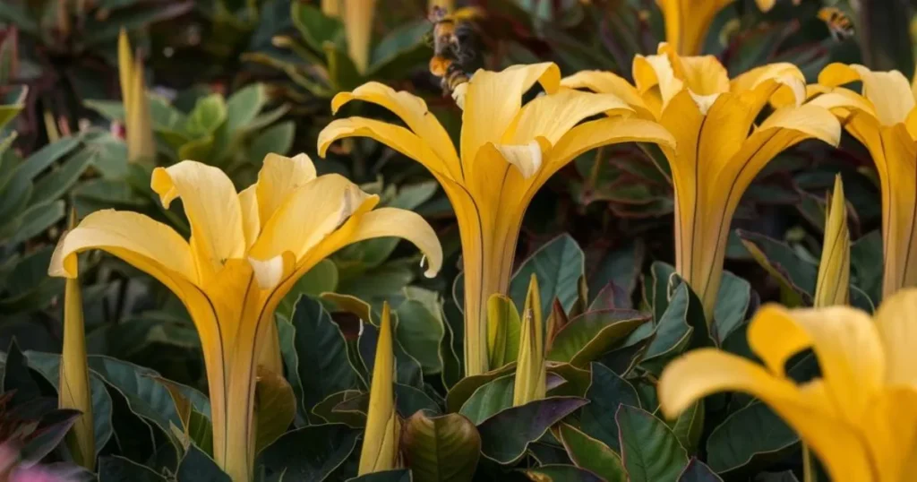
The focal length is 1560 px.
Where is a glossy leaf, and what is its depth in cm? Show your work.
Position in the image: (523, 426)
Opposite edges: (482, 449), (583, 399)
Apparent span = √((583 − 482)² + (449 − 399)²) = 113 px
Physical span ≈ 2.9 cm
Distance = focal length × physical span ÷ apparent span = 1560 × 2.9 ÷ 113 = 40.0 cm
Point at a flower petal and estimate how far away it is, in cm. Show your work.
Position in the image: (775, 396)
Opposite edges: (671, 363), (867, 451)
Apparent span = √((867 − 671)² + (451 − 363)²) = 215 px
Physical span ≈ 4.1 cm
Distance = focal length × physical span ÷ apparent span = 1560 × 4.1 ÷ 215 = 29.7 cm
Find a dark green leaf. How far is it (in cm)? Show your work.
Position in the image: (320, 354)
Opposite edges: (307, 296), (329, 394)
Apparent span = √((329 − 307)² + (394 − 296)²) = 100 px
Physical span ≈ 2.9 cm
Distance = focal length × physical span ÷ apparent span = 1560 × 2.9 ÷ 100 = 45.2 cm
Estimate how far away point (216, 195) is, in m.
0.395
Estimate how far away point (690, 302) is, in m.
0.441
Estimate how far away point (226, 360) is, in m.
0.398
